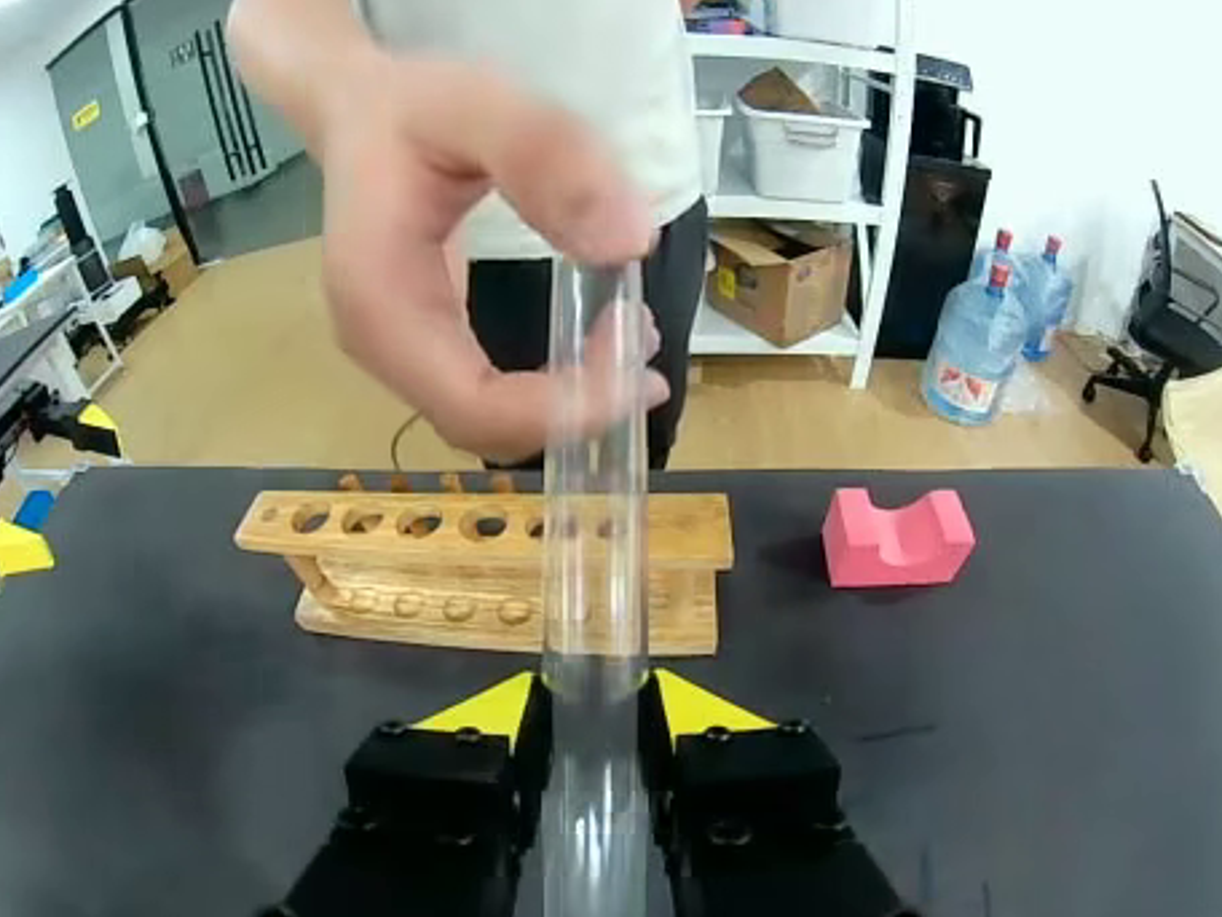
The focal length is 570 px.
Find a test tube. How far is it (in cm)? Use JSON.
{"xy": [598, 323], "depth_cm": 12.0}
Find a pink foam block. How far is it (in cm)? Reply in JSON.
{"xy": [920, 542], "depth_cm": 28.6}
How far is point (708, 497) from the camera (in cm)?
24.0
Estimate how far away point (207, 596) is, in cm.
31.3
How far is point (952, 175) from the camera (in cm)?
124.3
